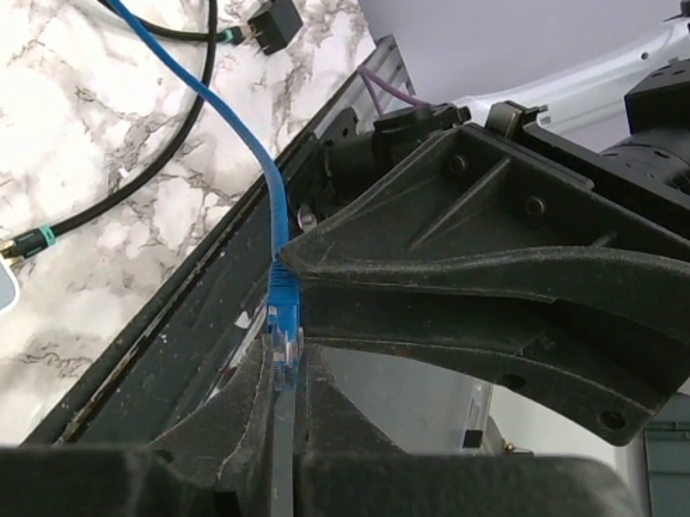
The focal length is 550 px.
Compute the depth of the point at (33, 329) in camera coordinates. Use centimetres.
around 27.9 centimetres
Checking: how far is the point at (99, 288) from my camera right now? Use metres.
around 0.320 metres
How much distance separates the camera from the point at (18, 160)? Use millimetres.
around 289 millimetres
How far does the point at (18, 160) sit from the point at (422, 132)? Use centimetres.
around 31.4 centimetres
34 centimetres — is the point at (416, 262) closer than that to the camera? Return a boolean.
true
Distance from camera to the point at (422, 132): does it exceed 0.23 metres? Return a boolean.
true
